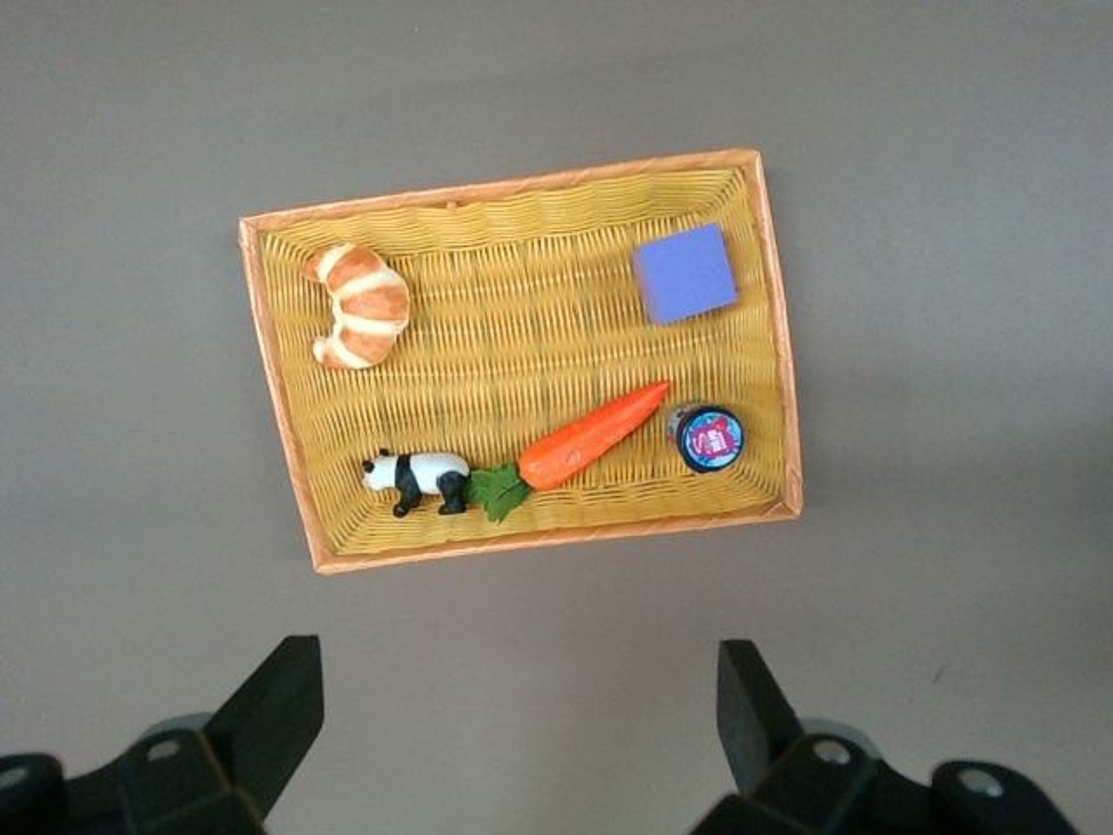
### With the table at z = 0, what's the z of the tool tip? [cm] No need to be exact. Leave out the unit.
42

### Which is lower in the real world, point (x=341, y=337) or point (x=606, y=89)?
point (x=606, y=89)

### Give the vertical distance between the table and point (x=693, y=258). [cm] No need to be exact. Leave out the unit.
7

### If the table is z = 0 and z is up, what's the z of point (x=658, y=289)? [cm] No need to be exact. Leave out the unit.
7

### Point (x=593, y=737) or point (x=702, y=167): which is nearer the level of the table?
point (x=593, y=737)

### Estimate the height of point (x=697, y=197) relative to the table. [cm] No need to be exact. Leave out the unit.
3

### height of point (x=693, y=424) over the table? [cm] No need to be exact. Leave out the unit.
9

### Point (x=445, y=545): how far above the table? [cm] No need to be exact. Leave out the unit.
5

